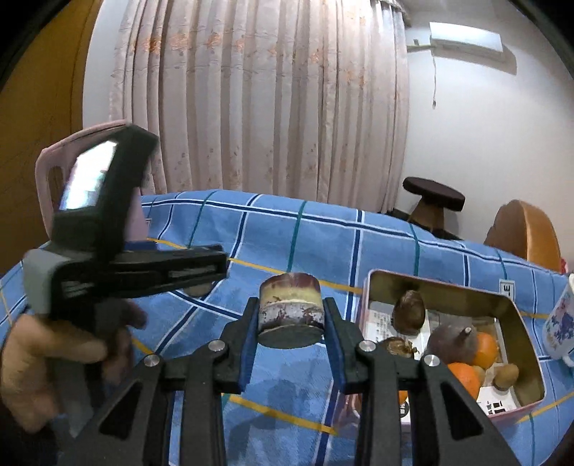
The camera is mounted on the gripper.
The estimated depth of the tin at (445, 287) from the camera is 19 cm.
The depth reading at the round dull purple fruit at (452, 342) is 13 cm.
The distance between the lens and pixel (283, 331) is 9 cm.
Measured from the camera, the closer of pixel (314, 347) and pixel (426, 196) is pixel (314, 347).
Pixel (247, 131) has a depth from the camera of 102 cm.
